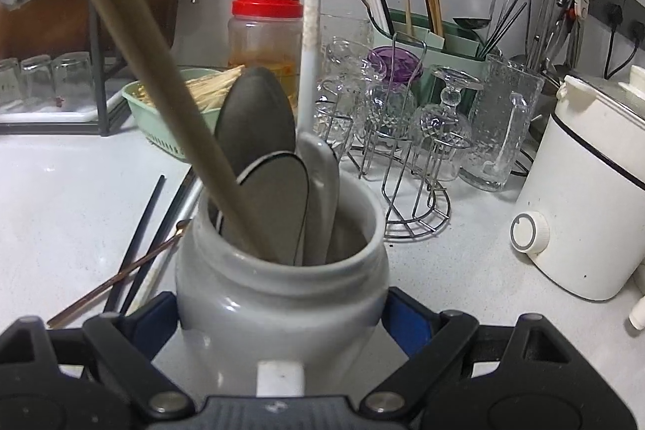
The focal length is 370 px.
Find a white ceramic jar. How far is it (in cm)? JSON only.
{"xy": [280, 278], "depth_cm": 9.3}
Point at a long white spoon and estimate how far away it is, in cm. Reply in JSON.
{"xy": [312, 25], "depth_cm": 12.4}
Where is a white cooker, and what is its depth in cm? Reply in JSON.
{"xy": [590, 209], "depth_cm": 22.7}
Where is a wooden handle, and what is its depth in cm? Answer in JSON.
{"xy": [153, 65], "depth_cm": 5.1}
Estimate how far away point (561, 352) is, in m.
0.061
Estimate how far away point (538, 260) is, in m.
0.285
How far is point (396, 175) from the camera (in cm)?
40.2
